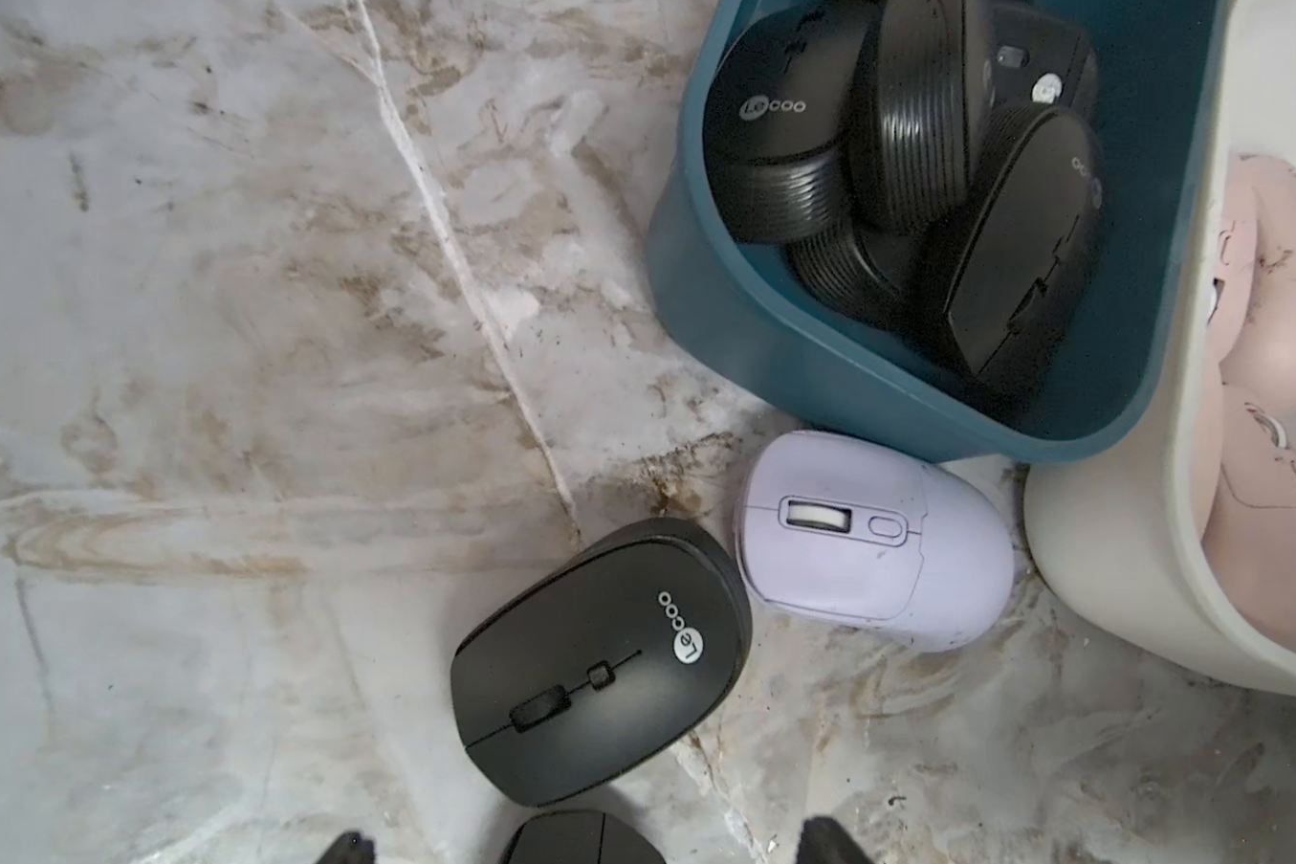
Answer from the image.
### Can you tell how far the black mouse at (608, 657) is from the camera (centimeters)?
Approximately 18.2 cm.

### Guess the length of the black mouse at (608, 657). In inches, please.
That's around 3.7 in.

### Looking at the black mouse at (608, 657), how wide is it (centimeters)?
I'd estimate 5.7 cm.

